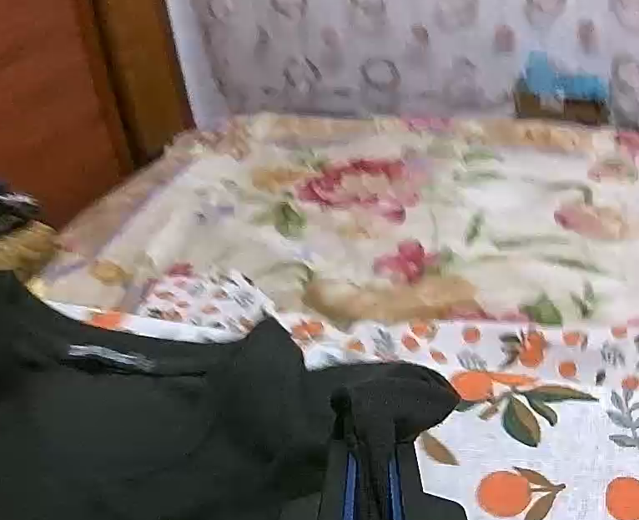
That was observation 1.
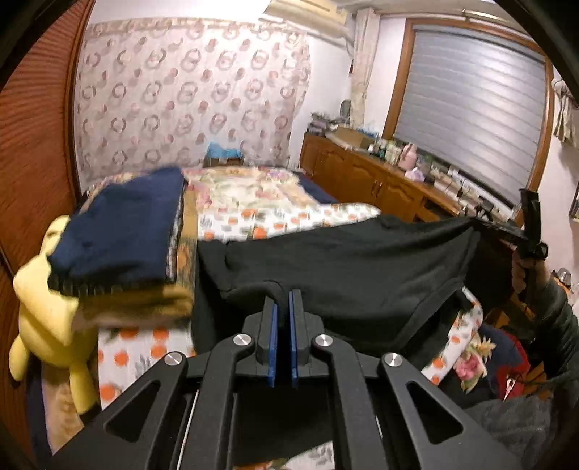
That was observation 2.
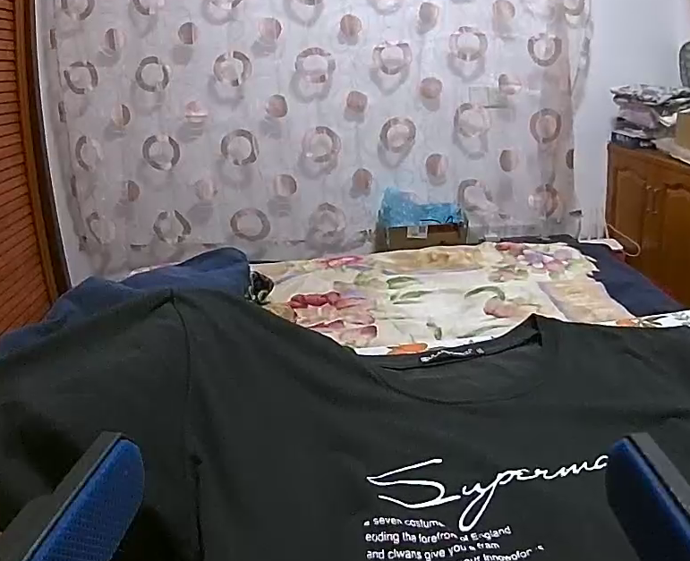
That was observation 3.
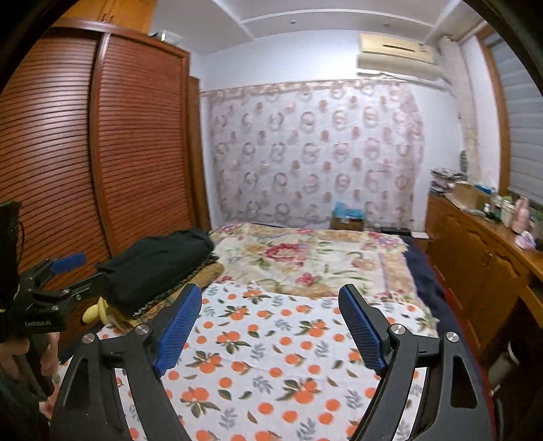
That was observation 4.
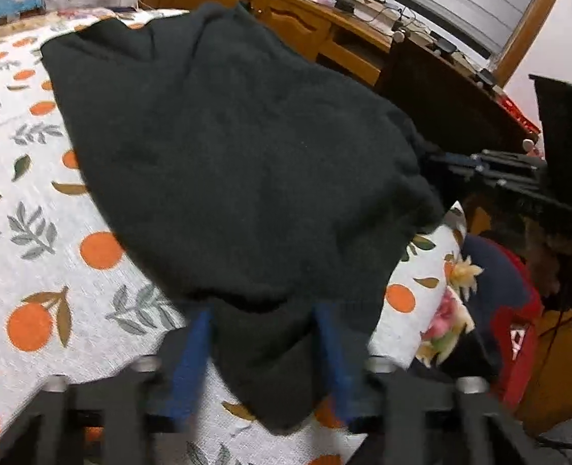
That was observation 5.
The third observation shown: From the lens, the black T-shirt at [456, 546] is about 0.279 metres away.
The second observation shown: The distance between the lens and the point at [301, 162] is 2.387 metres.
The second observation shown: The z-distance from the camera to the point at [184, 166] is 1.907 metres.
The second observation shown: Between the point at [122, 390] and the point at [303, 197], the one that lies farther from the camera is the point at [303, 197].
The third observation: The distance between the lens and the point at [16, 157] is 1.117 metres.
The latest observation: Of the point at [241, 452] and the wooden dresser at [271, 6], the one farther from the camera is the wooden dresser at [271, 6].
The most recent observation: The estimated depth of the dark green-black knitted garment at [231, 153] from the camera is 0.185 metres.
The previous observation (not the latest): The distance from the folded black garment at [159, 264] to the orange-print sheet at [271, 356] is 0.289 metres.
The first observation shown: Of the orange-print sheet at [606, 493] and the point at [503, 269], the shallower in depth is the orange-print sheet at [606, 493].
